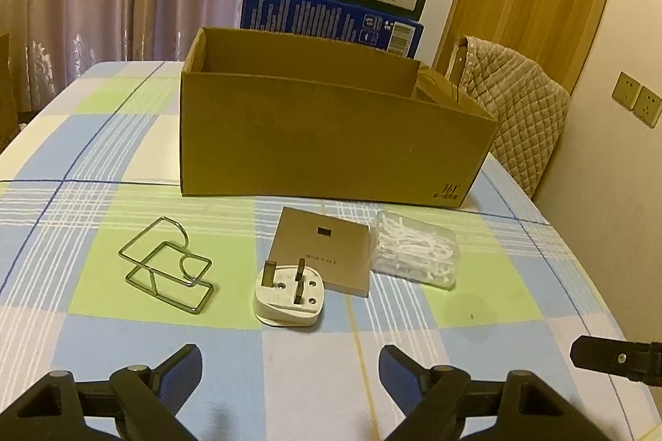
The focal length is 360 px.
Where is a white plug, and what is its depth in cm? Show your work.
Pixel: (288, 297)
Edge pixels: (254, 292), (323, 292)
Span in pixels = 323 − 254 = 69 px
Physical span ≈ 5.0 cm
Distance = focal length × physical span ÷ span in pixels = 360 × 5.0 ÷ 69 = 26.1 cm
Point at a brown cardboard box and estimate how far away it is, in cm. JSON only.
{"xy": [293, 115], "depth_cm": 29.8}
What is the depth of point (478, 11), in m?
0.587
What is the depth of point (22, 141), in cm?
37.4
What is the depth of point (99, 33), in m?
1.150
